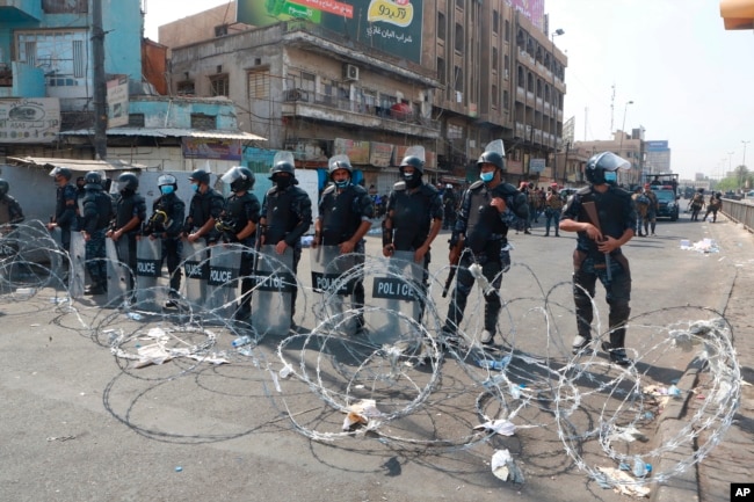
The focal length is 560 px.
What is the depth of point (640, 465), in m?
3.207
